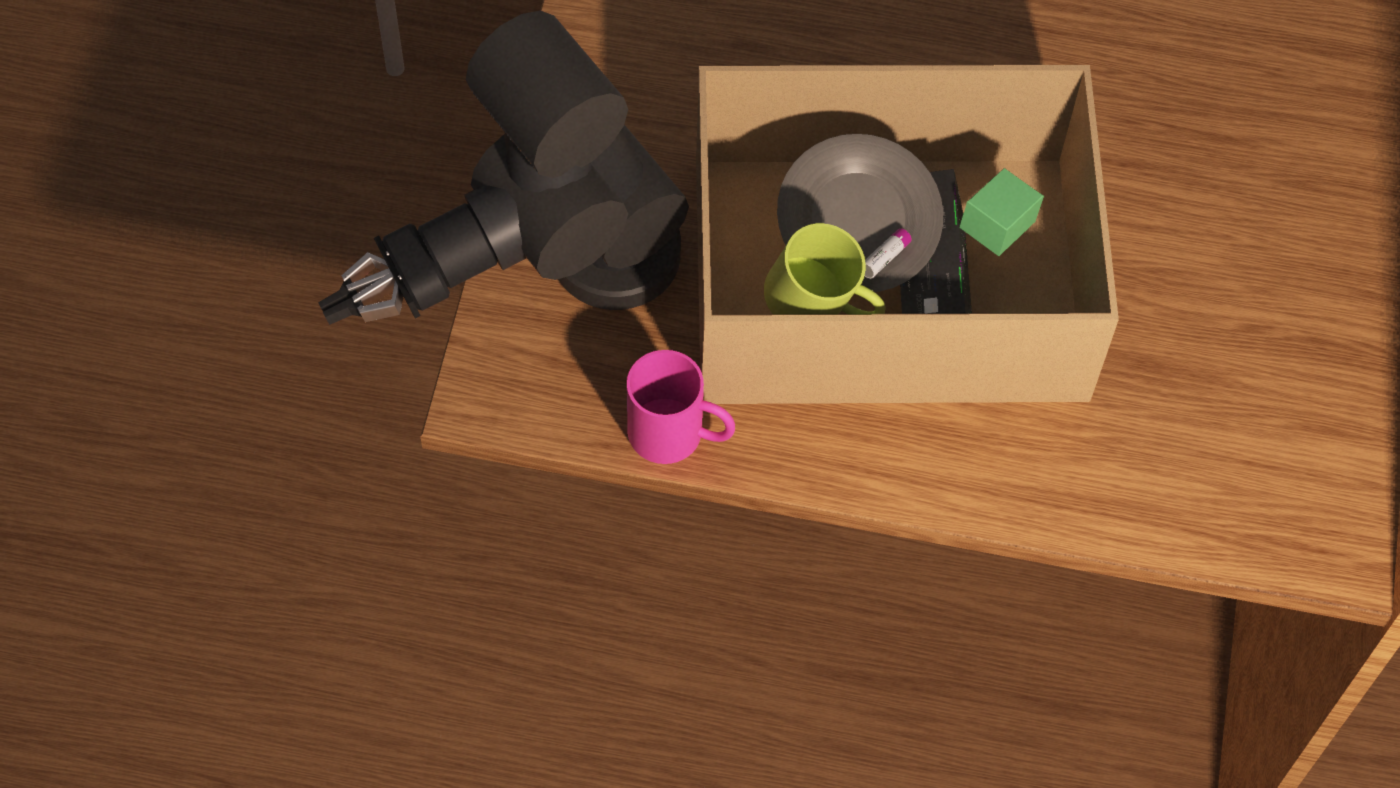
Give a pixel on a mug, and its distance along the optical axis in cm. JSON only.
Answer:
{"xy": [819, 275], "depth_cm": 243.2}

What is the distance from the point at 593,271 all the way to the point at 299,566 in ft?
3.310

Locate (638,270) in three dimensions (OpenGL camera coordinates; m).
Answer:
(-0.064, 0.128, -2.520)

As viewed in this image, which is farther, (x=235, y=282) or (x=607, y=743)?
(x=235, y=282)

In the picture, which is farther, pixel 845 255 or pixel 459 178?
pixel 459 178

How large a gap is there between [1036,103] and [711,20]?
399mm

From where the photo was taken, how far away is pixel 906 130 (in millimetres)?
2576

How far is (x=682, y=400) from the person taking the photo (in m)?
2.477

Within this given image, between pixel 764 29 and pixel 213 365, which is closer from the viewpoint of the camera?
pixel 764 29

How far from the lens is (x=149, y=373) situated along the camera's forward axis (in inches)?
137.24

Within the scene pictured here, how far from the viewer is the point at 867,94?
2.517m

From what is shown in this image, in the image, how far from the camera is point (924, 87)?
250.7 centimetres

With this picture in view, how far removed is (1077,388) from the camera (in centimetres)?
247.2

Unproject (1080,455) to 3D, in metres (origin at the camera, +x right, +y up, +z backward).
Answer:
(0.386, -0.062, -2.468)

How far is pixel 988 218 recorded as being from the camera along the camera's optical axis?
243.8 cm

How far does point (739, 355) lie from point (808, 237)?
0.134 m

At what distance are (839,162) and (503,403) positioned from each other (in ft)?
1.384

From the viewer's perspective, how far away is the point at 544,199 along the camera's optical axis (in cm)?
225.1
